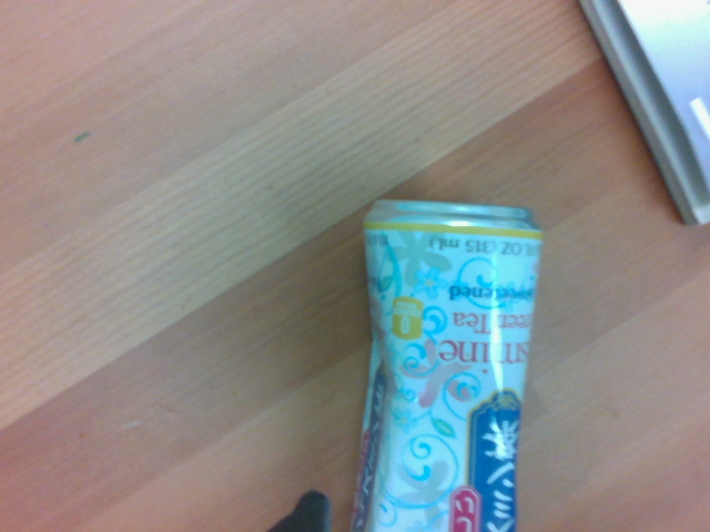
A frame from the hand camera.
### Estimate the camera's range to the can seen at (449, 377). Answer in cm. Roughly is fine.
18 centimetres

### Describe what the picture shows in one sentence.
An upside-down view of a jasmine green tea can with a floral design on a wooden surface, with the corner of a silver object at the upper right and a dark tip at the bottom edge.

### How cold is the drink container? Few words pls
Can't tell from a photo.

### Is it the case that the surface at (524, 102) lies farther from the camera than the surface at (493, 438)?
Yep

### Please report the distance between the lens and the surface at (466, 374). Answer in cm. Roughly is fine.
18 centimetres

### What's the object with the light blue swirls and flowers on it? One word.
Can

